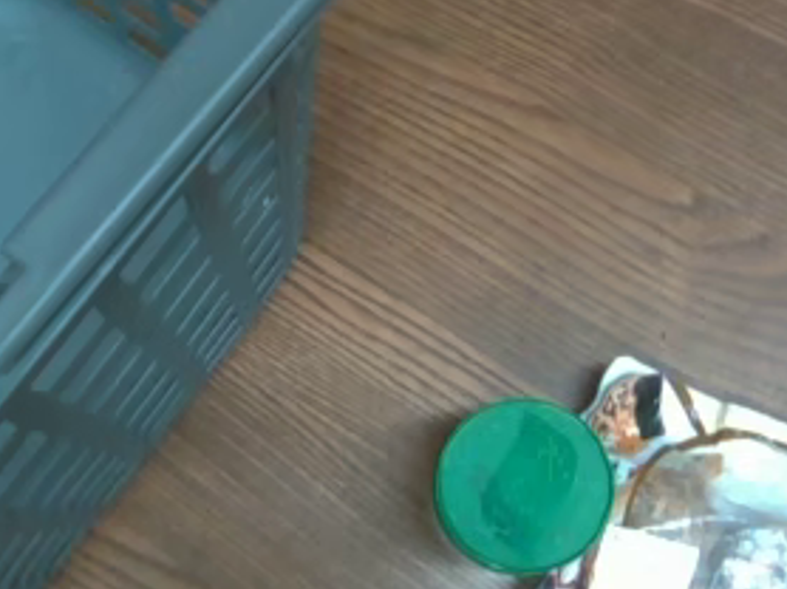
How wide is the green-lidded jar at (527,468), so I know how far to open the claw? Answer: around 66 millimeters
